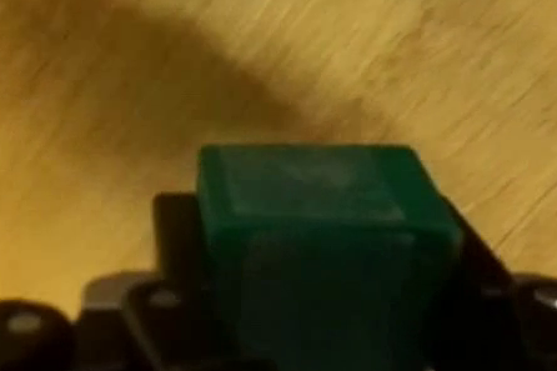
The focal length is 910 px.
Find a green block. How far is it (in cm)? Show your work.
Position in the image: (332, 232)
Edges: (212, 282), (443, 282)
Size in the image = 443 - 212 = 231 px
True size ≈ 3.8 cm
Depth = focal length · true size / size in the image = 910 · 3.8 / 231 = 15.0 cm
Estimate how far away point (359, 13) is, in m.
0.266
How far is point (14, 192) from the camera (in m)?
0.278
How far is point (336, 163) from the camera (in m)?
0.166
